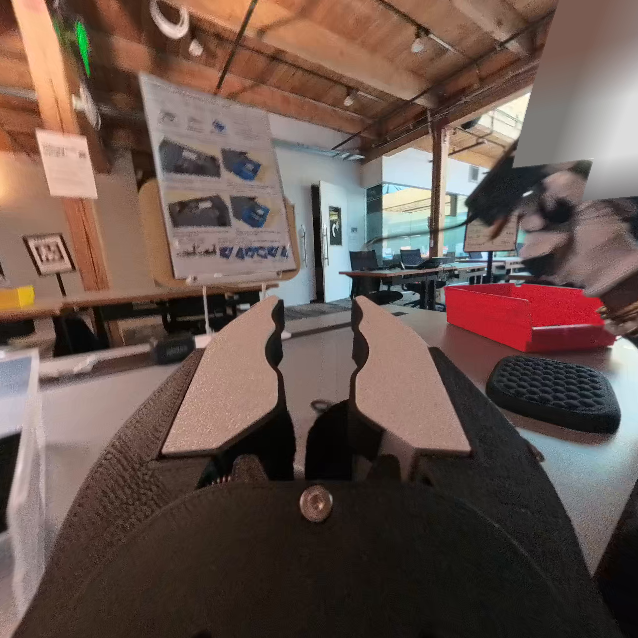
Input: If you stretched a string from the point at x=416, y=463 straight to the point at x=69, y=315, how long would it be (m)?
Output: 2.27 m
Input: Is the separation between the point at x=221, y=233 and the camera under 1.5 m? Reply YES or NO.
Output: YES
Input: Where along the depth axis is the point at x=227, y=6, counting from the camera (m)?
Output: 2.49 m
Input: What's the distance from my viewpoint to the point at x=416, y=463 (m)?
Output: 0.06 m
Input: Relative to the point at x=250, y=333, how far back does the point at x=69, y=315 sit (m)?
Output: 1.58 m
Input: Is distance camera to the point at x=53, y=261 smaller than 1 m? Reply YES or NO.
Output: NO
